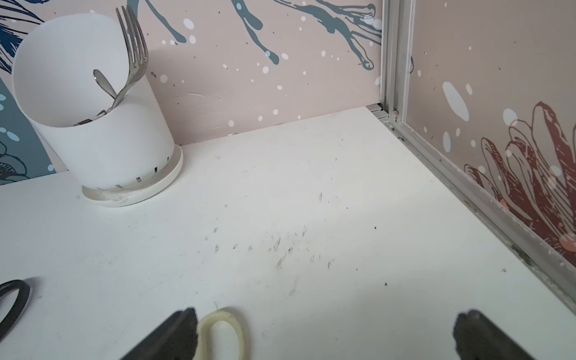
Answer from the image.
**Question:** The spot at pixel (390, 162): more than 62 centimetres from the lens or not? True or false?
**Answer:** false

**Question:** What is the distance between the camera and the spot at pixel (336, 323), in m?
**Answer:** about 0.204 metres

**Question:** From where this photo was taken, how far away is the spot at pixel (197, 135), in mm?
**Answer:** about 483 millimetres

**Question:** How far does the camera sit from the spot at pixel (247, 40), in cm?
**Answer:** about 42.7 centimetres

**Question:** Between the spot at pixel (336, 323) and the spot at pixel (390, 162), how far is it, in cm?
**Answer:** about 21.5 centimetres

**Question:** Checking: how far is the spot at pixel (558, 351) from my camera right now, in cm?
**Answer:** about 16.8 centimetres

